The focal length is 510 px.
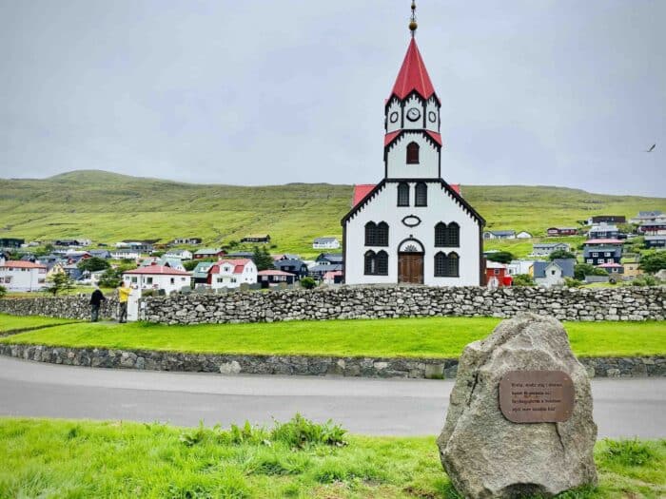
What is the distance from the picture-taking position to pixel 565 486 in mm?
6145

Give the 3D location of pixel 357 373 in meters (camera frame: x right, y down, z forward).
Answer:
(0.77, 3.91, 16.27)

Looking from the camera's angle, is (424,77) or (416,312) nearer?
(416,312)

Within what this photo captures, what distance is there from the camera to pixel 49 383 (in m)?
15.0

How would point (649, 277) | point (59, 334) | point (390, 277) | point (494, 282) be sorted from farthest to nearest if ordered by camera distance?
point (494, 282)
point (390, 277)
point (649, 277)
point (59, 334)

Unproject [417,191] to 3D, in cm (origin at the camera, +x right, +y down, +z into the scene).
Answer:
(650, -448, 3972)

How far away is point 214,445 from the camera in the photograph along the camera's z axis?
738 cm

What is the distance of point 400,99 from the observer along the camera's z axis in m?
41.3

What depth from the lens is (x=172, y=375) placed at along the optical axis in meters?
16.5

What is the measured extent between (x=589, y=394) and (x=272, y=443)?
14.4 feet

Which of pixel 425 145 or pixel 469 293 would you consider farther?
pixel 425 145

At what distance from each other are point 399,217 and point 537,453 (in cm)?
3369

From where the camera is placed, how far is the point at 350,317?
25984mm

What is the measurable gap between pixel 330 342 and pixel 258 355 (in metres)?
3.24

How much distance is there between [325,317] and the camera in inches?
1017

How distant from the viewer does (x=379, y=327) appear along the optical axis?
22000 mm

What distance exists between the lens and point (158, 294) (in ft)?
86.4

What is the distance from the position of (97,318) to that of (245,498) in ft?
82.6

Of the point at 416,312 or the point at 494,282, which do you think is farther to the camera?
the point at 494,282

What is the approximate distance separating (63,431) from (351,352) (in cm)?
1041

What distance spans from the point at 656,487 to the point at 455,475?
257 cm

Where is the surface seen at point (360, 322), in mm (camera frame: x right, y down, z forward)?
(1280, 3458, 24281)

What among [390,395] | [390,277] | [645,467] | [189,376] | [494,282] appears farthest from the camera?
[494,282]
